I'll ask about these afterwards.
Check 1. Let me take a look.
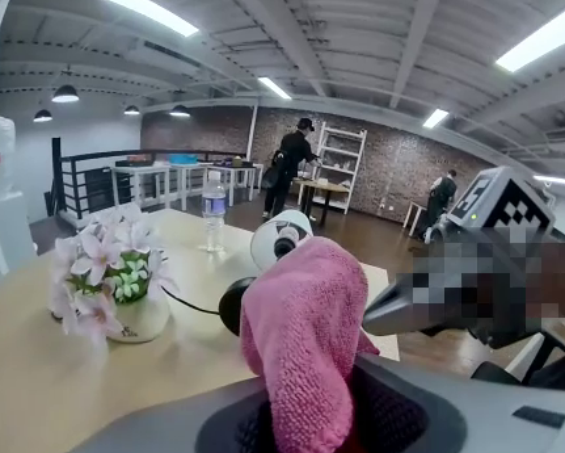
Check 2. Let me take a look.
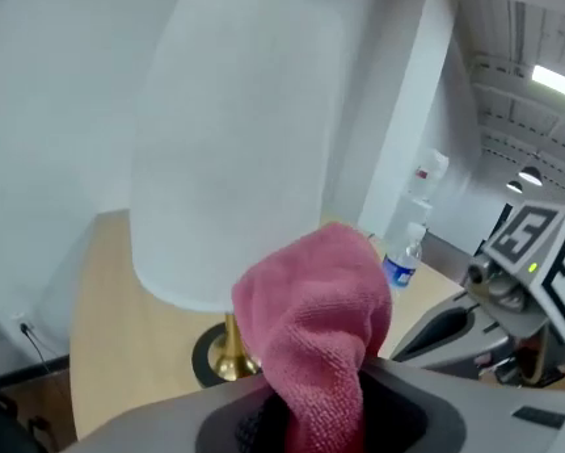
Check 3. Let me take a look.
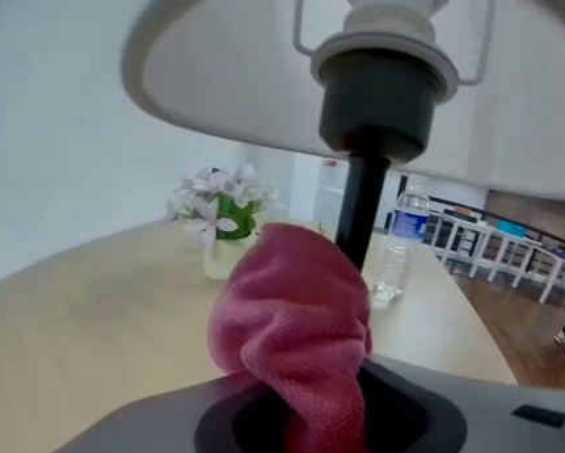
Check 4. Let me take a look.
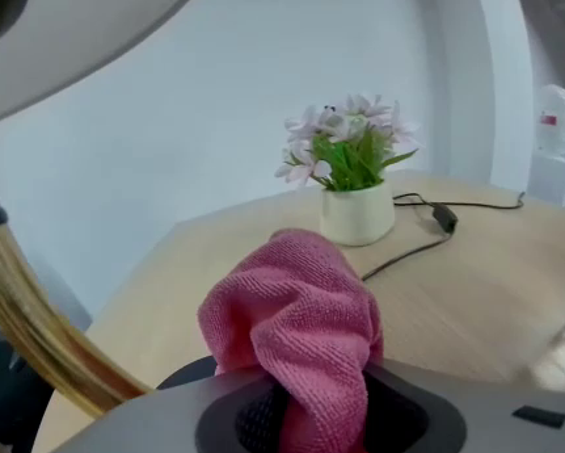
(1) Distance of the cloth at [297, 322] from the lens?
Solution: 0.07 m
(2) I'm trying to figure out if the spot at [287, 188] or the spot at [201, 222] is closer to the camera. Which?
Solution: the spot at [201, 222]
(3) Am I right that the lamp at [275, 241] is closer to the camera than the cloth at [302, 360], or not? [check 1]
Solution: no
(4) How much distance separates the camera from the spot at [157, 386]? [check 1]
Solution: 0.21 m
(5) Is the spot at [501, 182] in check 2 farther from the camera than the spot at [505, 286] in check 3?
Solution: yes
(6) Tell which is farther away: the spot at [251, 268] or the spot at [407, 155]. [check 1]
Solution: the spot at [407, 155]
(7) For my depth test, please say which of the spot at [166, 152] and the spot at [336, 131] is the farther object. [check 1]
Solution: the spot at [336, 131]
